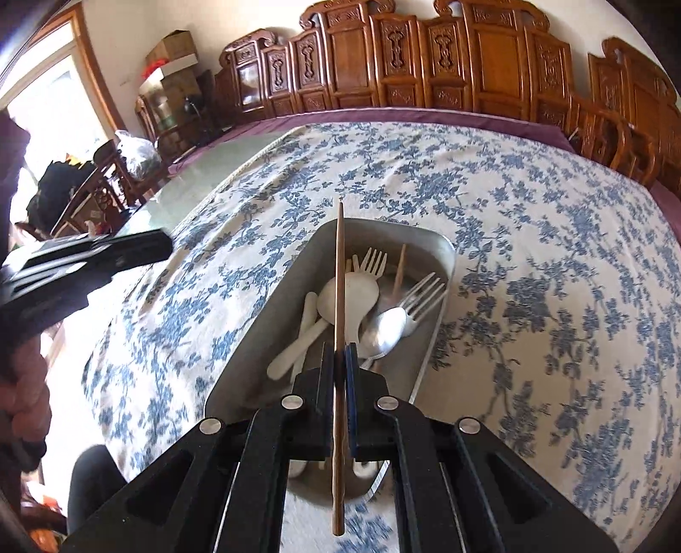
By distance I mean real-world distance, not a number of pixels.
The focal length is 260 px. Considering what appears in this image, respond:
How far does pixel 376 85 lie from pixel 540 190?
3.513 feet

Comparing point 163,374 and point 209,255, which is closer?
point 163,374

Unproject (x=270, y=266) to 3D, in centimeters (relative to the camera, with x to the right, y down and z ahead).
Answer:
(-8.0, -2.5, 29.9)

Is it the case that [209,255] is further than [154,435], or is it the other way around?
[209,255]

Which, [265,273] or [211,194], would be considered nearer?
[265,273]

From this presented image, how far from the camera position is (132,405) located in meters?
0.21

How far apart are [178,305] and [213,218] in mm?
183

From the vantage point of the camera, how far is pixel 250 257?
1.039ft

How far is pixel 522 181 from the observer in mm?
308

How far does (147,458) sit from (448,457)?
282 millimetres

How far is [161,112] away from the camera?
1212mm

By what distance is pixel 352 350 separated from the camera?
11.2 centimetres

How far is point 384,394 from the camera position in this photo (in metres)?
0.09

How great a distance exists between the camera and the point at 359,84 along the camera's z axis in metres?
1.00

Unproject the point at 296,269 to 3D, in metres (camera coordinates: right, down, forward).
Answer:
(-0.036, -0.015, 0.215)

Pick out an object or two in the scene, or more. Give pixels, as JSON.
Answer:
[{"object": "pale spoon", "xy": [349, 298]}, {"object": "wooden chopstick", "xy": [338, 272]}, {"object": "metal tray", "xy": [429, 339]}]

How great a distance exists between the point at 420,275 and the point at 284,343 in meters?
0.14

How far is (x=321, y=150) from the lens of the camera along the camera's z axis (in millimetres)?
487
